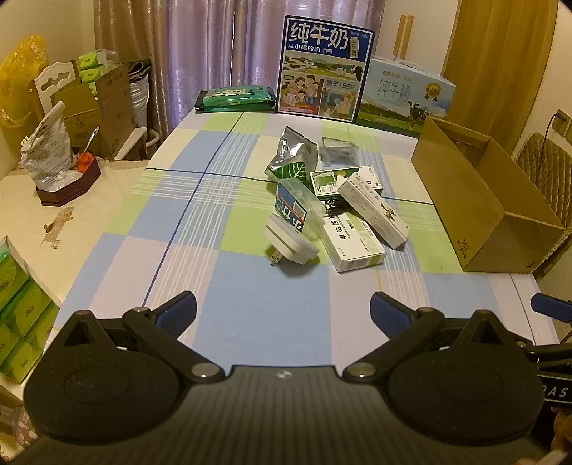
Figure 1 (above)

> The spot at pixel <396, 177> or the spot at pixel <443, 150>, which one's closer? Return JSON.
{"result": "spot at pixel <443, 150>"}
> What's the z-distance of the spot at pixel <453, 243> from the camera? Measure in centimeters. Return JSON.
{"result_cm": 40.1}
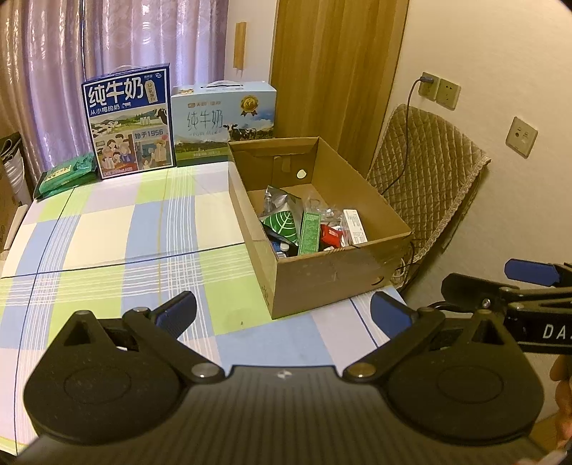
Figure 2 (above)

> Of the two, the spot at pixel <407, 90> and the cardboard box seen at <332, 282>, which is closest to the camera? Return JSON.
{"result": "cardboard box seen at <332, 282>"}
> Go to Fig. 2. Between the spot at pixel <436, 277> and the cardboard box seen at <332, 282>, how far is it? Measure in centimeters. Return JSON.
{"result_cm": 72.4}
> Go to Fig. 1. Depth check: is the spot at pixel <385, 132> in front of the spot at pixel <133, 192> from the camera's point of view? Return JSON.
{"result": false}
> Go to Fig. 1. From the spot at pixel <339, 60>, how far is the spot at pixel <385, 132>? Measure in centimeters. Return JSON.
{"result_cm": 24.2}
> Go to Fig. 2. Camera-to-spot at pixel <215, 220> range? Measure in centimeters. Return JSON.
{"result_cm": 53.0}
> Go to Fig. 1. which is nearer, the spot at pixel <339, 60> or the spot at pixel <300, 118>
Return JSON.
{"result": "spot at pixel <339, 60>"}
